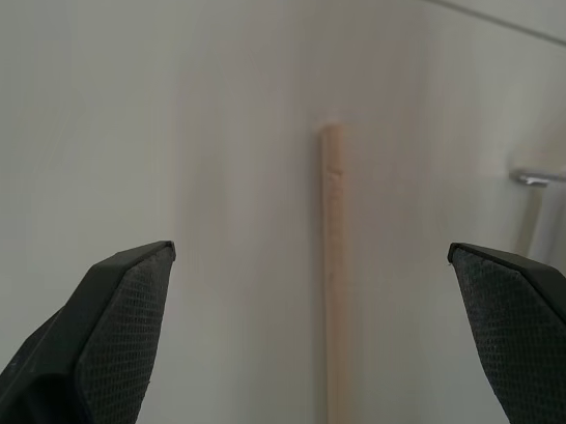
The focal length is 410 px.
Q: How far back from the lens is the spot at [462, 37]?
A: 16.5 cm
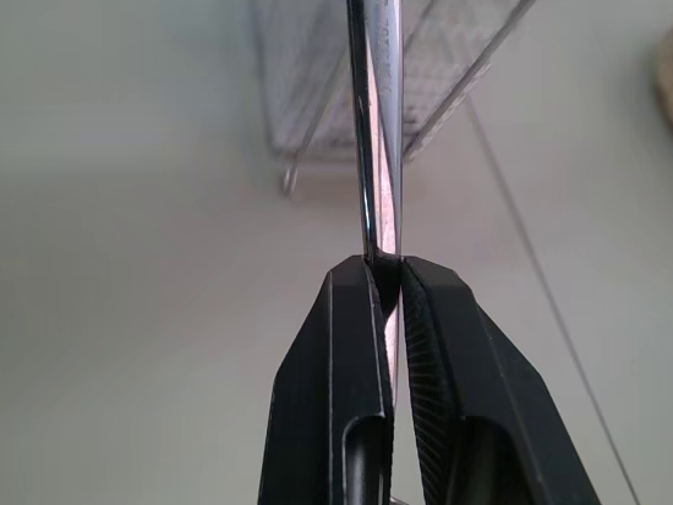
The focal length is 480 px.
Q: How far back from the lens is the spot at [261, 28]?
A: 29.3 cm
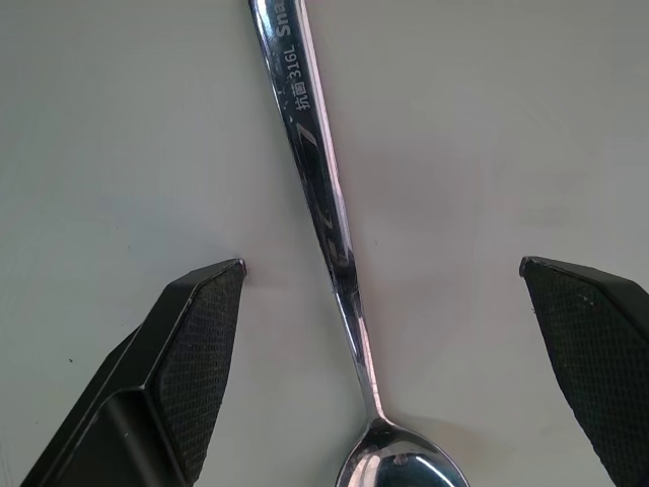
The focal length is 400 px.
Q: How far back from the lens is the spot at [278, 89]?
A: 9.2 cm
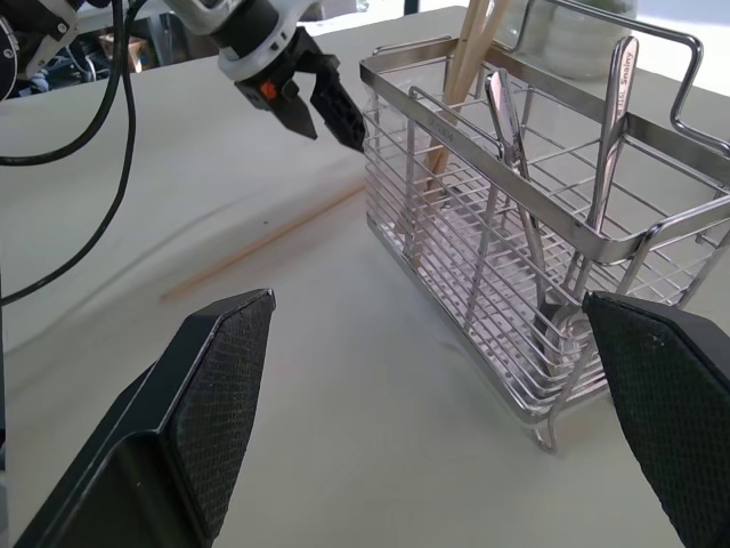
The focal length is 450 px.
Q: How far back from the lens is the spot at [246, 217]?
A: 39.5 cm
